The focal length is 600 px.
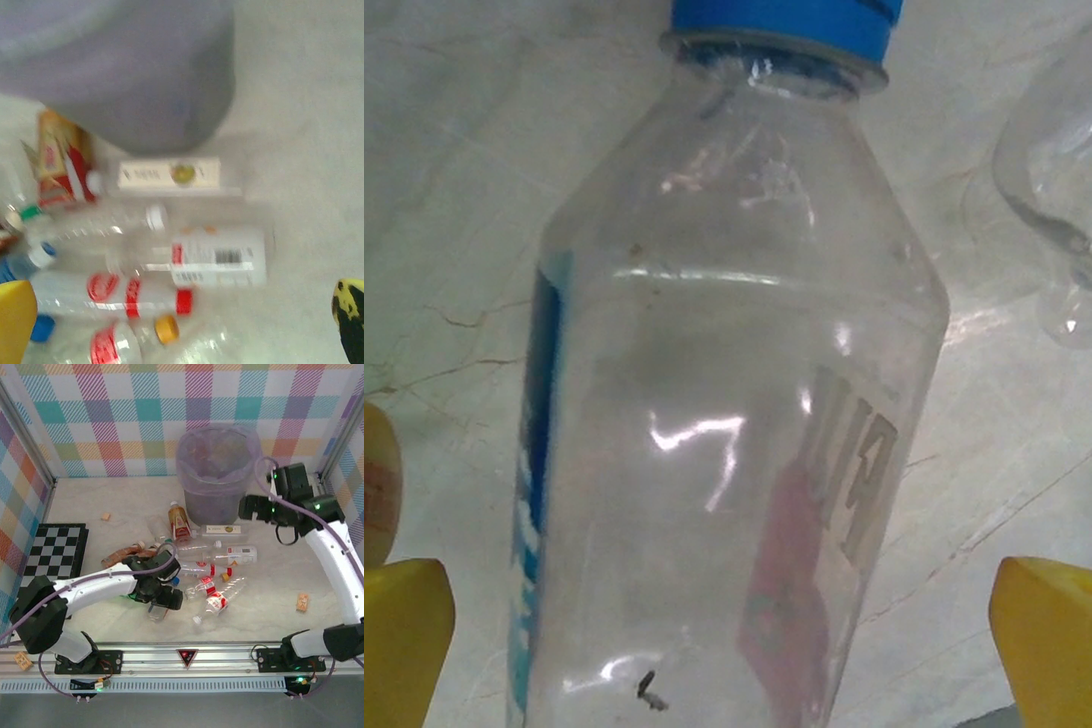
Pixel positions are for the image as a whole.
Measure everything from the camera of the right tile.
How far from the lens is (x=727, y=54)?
78mm

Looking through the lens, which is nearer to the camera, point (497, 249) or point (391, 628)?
point (391, 628)

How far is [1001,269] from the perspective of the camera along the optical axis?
12.9cm

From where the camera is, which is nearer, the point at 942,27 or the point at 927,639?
the point at 942,27

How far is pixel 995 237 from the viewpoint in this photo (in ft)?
0.41

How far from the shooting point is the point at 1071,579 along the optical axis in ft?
0.26

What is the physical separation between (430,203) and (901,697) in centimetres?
17.2

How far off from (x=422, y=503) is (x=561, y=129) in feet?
0.27

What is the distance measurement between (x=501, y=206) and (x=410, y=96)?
0.02 metres

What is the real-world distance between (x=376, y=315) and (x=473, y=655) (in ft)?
0.28

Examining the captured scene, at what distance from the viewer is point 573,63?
102mm

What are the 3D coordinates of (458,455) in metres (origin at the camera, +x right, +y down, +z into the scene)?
(-0.056, 0.019, 0.122)

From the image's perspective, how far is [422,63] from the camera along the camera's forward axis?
9.9 cm

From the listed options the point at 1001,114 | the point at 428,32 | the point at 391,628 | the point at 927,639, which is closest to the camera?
the point at 391,628

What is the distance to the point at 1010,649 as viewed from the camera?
0.09 metres

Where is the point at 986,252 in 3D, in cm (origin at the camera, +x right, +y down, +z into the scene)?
(5.5, -2.4, 12.7)

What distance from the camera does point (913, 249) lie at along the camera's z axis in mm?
122
